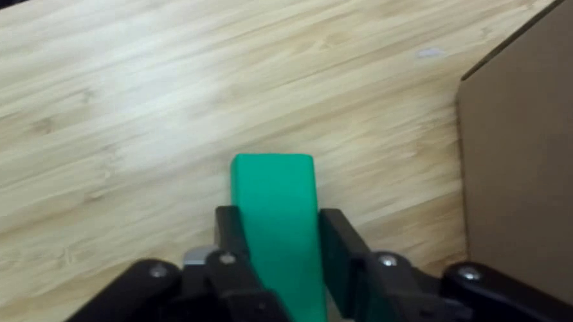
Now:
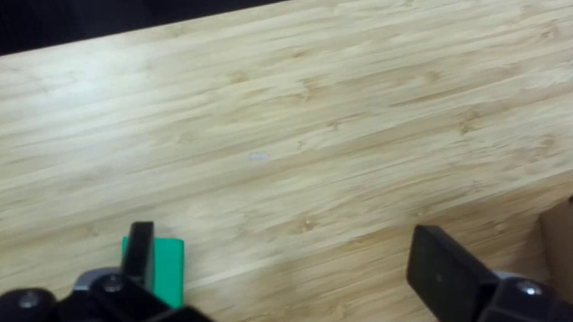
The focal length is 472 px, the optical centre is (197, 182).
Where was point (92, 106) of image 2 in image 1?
[212, 17]
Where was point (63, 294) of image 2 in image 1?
[203, 240]
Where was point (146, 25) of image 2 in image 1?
hidden
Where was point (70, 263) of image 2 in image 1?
[207, 202]
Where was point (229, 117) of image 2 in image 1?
[384, 10]
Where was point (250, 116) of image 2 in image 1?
[411, 5]
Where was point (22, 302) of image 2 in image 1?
on the gripper
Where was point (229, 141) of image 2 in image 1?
[387, 38]
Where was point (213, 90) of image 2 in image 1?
out of view
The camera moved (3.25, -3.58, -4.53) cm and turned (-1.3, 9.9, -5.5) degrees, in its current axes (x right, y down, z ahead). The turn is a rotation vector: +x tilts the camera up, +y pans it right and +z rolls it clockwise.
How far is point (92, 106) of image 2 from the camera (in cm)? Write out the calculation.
Match in image 1: (212, 17)
Lens distortion: small
Without the rotation = (212, 17) rotated by (1.3, -9.9, 5.5) degrees = (147, 2)
Shift in y = 2 - 106 = -104 px
Pixels from centre = 2 - 182 = -180 px
Depth = (focal length * move down - pixels from centre * move ahead) / shift = (472 * (-3.58) - (-180) * (-4.53)) / (-104) = (-1689.76 - 815.4) / (-104) = -2505.16 / (-104) = 24.1 cm
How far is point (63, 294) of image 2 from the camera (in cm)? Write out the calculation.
Match in image 1: (203, 240)
Lens distortion: small
Without the rotation = (203, 240) rotated by (1.3, -9.9, 5.5) degrees = (116, 226)
Shift in y = 226 - 294 = -68 px
Pixels from centre = 226 - 182 = 44 px
Depth = (focal length * move down - pixels from centre * move ahead) / shift = (472 * (-3.58) - 44 * (-4.53)) / (-68) = (-1689.76 - (-199.32)) / (-68) = -1490.44 / (-68) = 21.9 cm
